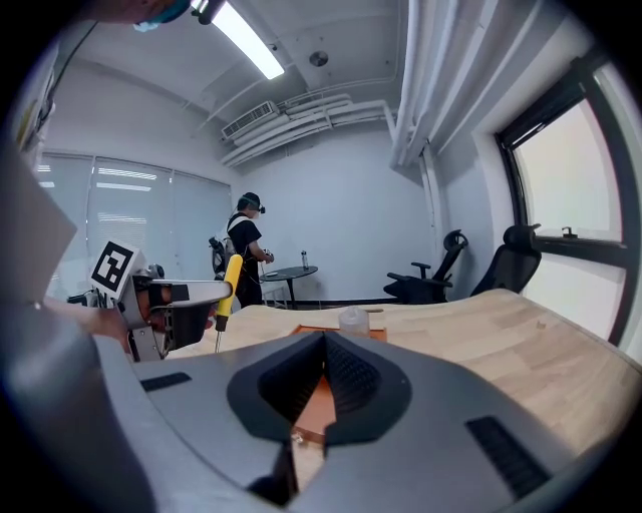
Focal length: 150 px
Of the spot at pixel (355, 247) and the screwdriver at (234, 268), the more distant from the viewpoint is the spot at pixel (355, 247).
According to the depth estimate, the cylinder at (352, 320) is 0.29 m from the camera.
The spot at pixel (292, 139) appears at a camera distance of 1.89 m.
